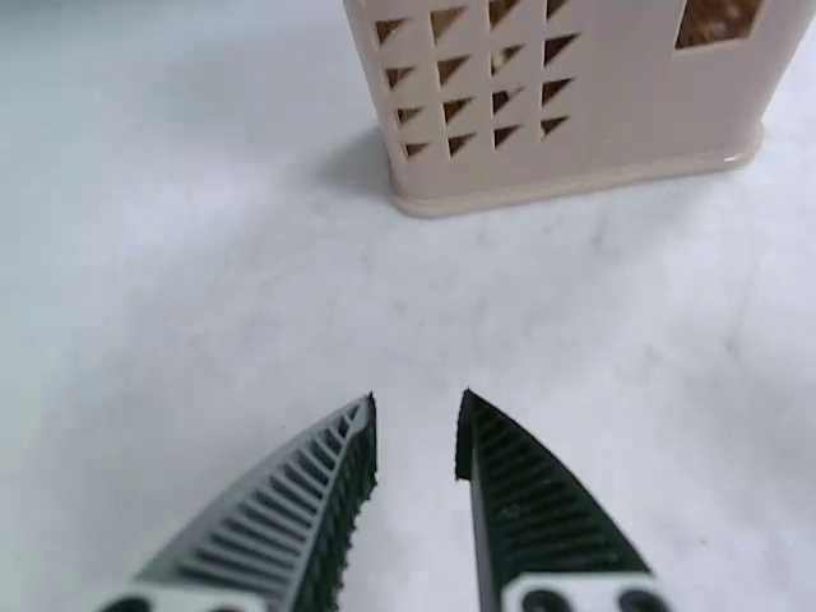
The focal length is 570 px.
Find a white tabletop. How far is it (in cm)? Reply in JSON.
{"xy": [167, 255], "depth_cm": 23.6}
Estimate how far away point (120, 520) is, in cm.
18.5
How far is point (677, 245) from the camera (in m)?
0.195
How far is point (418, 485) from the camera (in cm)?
17.3
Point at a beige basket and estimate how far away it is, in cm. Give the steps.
Pixel: (612, 115)
Endpoints: (375, 109), (765, 109)
Apparent size = 765 - 375 = 390 px
True size ~ 13.1 cm
Depth = focal length * true size / apparent size = 570 * 13.1 / 390 = 19.1 cm
